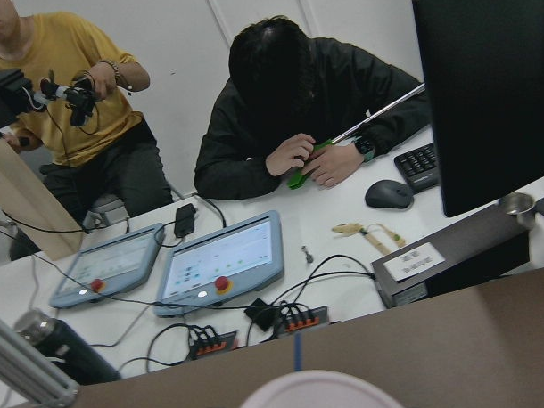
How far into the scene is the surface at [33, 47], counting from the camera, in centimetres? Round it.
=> Maybe 144 cm.
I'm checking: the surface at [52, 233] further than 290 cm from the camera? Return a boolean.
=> False
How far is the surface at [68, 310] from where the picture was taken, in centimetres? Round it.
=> It's roughly 107 cm from the lens.
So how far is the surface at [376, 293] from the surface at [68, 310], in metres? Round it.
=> Just about 0.80 m.
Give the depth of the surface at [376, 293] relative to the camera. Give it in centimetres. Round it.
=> Estimated at 72 cm.
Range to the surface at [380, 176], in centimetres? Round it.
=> 97 cm or so.
